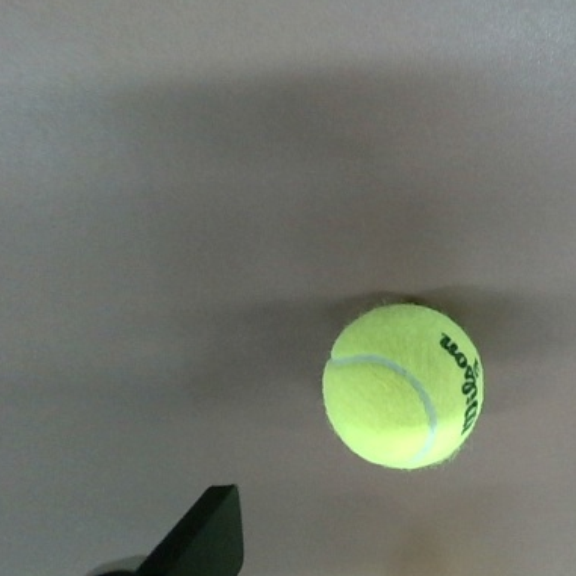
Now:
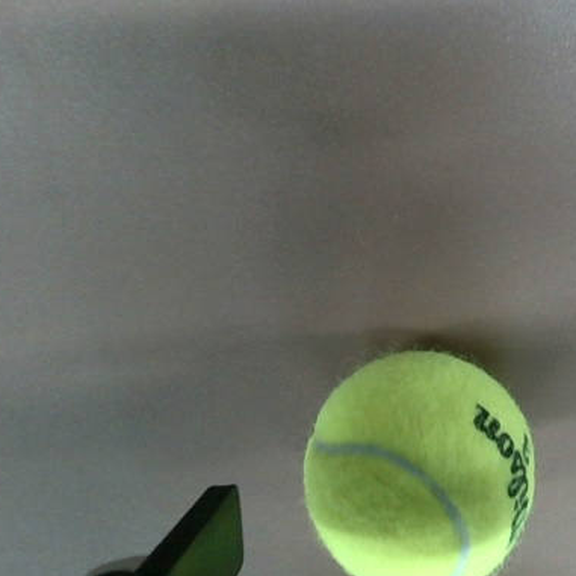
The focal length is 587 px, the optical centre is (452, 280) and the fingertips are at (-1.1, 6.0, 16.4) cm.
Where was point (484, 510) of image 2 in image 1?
[445, 398]
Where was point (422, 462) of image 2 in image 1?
[405, 364]
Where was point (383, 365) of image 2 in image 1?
[378, 310]
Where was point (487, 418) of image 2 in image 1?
[449, 341]
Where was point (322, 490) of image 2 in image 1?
[337, 388]
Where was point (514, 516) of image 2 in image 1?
[467, 409]
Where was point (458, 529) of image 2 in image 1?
[428, 409]
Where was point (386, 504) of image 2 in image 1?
[381, 391]
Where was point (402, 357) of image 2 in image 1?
[391, 306]
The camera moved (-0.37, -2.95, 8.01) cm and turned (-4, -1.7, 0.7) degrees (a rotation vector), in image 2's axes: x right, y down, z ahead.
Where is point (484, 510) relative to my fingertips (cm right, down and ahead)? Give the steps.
Same point in image 1: (445, 398)
Lens distortion: small
Without the rotation = (445, 398) rotated by (4, 1.7, -0.7) degrees = (464, 356)
Shift in y = 356 - 510 = -154 px
Pixels from centre = 356 - 280 = 76 px
Depth = (focal length · move down - pixels from centre · move ahead) / shift = (587 · (-2.95) - 76 · 8.01) / (-154) = (-1731.65 - 608.76) / (-154) = -2340.41 / (-154) = 15.2 cm
Right of the camera = (x - centre x) · depth / focal length = (484 - 452) · 15.2 / 587 = 0.8 cm
Down from the camera = (y - centre y) · depth / focal length = (510 - 280) · 15.2 / 587 = 6.0 cm
From the fingertips = (right, down, depth) - fingertips = (0.8, 6.0, 15.2) - (-1.1, 6.0, 16.4) = (1.9, 0.0, -1.2) cm
Is that point where the fingertips would close? yes
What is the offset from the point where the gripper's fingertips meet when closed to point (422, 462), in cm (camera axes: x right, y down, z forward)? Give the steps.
Same point in image 1: (405, 364)
Lens distortion: small
Without the rotation = (405, 364) rotated by (4, 1.7, -0.7) degrees = (424, 323)
Shift in y = 323 - 462 = -139 px
Pixels from centre = 323 - 280 = 43 px
Depth = (focal length · move down - pixels from centre · move ahead) / shift = (587 · (-2.95) - 43 · 8.01) / (-139) = (-1731.65 - 344.43) / (-139) = -2076.08 / (-139) = 14.9 cm
Right of the camera = (x - centre x) · depth / focal length = (422 - 452) · 14.9 / 587 = -0.8 cm
Down from the camera = (y - centre y) · depth / focal length = (462 - 280) · 14.9 / 587 = 4.6 cm
From the fingertips = (right, down, depth) - fingertips = (-0.8, 4.6, 14.9) - (-1.1, 6.0, 16.4) = (0.3, -1.4, -1.5) cm
Is that point where the fingertips would close? maybe
